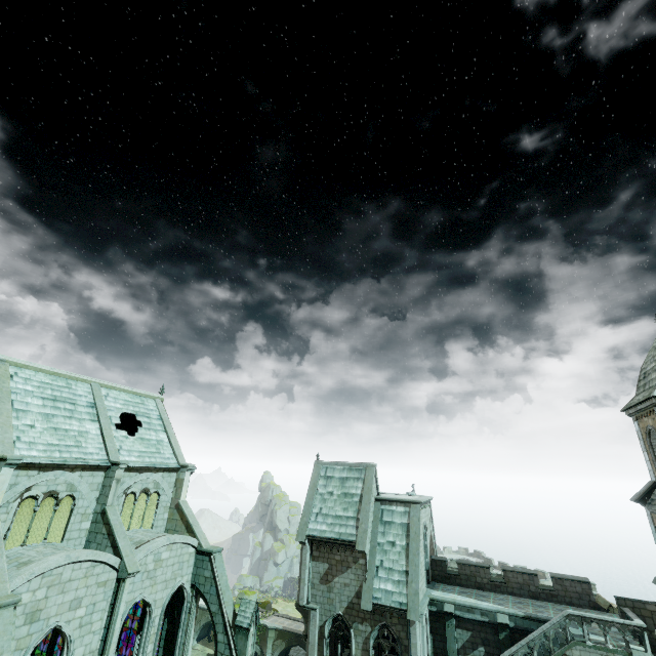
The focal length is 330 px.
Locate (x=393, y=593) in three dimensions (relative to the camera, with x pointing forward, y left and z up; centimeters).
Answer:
(2164, -429, -1755)

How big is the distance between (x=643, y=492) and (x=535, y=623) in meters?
11.4

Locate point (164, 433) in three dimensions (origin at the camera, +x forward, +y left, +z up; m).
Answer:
(27.75, 13.83, -8.89)

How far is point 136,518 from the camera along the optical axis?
1024 inches

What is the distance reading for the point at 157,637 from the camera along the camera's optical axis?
19.3 metres

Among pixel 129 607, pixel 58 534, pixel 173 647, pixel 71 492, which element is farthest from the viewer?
pixel 58 534

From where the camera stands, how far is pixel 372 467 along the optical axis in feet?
88.4

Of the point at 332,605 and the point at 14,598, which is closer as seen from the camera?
the point at 14,598

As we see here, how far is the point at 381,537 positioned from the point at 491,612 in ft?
26.1

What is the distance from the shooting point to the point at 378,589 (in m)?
22.1

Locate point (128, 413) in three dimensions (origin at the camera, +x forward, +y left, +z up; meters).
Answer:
(29.05, 17.66, -7.58)

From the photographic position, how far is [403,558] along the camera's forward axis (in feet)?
75.4

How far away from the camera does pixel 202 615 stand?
166 feet

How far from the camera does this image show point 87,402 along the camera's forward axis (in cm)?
2366

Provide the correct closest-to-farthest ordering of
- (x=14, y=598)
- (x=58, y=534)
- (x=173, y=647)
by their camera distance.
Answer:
(x=14, y=598), (x=173, y=647), (x=58, y=534)

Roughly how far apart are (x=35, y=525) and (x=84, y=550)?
1354 centimetres

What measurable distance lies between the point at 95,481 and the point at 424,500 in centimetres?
2342

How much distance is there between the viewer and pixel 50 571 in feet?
49.8

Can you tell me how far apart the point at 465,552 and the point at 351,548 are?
68956 millimetres

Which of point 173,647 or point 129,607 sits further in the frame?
point 173,647

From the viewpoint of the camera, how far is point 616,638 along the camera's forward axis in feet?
60.6

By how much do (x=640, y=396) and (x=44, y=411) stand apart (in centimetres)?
4015

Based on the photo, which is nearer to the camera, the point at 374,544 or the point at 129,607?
the point at 129,607
